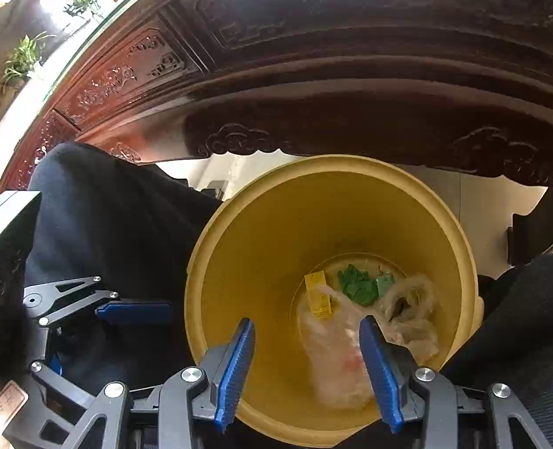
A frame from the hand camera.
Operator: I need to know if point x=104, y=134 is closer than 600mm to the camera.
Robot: Yep
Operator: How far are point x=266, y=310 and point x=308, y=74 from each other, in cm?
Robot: My estimate is 30.7cm.
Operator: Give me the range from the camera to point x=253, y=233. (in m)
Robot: It's roughly 0.318m from the lens.
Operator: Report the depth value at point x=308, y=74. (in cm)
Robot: Around 21.1cm.
